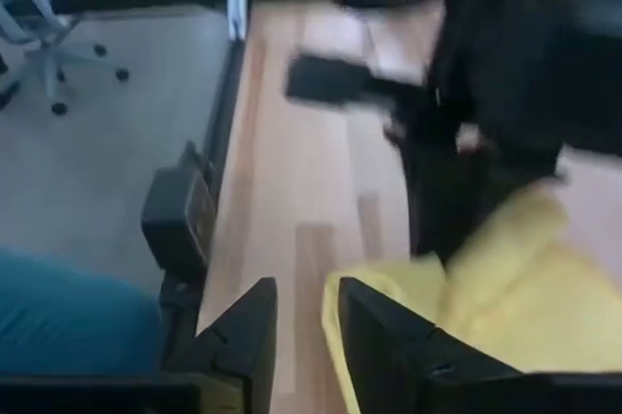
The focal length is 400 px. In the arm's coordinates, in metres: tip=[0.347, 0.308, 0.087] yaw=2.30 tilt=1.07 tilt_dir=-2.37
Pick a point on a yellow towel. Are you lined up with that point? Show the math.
Yellow towel: at (526, 300)
Spot straight below the gripper: (308, 408)
Gap right in the image ≈ 0.122 m
Gap up in the image ≈ 0.053 m
Image right, in the arm's axes = (cos(yaw), sin(yaw)) = (cos(2.30), sin(2.30)) = (-0.666, 0.746)
Image up, in the arm's axes = (-sin(yaw), cos(yaw)) = (-0.746, -0.666)
Move = gap right × image right + gap up × image up = 0.122 × (-0.666, 0.746) + 0.053 × (-0.746, -0.666) = (-0.121, 0.056) m
Goal = tip + move = (0.347, 0.308) + (-0.121, 0.056) = (0.226, 0.364) m
Distance to move = √((-0.121)² + 0.056²) = 0.133 m
Lined up (within 0.02 m)? 0.133 ≥ 0.02, so no
